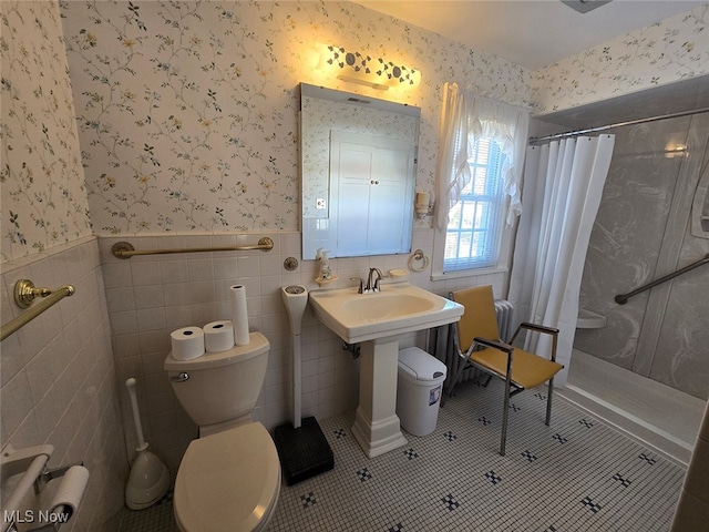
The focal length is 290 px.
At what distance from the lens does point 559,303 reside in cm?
216

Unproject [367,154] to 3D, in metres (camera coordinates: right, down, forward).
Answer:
(0.07, -0.64, 1.68)

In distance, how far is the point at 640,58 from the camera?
5.50ft

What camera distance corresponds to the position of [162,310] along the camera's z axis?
137cm

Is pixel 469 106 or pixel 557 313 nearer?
pixel 469 106

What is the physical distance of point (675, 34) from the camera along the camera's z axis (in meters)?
1.55

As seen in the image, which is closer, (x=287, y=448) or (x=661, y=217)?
(x=287, y=448)

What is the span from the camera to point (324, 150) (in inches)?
61.2

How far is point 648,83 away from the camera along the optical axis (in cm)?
166

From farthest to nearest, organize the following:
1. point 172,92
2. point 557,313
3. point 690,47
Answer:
point 557,313 → point 690,47 → point 172,92

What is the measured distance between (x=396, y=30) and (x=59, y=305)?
1.95m

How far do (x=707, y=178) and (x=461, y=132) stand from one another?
1859mm

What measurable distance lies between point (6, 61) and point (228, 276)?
37.6 inches

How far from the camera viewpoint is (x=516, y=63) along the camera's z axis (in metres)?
2.07

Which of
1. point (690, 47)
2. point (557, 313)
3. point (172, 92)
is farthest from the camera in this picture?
point (557, 313)

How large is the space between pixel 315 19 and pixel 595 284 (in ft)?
10.1

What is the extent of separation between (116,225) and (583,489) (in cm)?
253

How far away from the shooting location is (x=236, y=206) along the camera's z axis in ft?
4.71

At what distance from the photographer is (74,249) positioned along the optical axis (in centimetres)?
97

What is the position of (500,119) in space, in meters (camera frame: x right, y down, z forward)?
(0.98, -0.99, 1.96)

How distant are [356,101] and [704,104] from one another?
2231 millimetres

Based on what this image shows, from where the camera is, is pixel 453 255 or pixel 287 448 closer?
pixel 287 448

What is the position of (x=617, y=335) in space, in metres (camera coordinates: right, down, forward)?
(2.31, 0.61, 2.56)
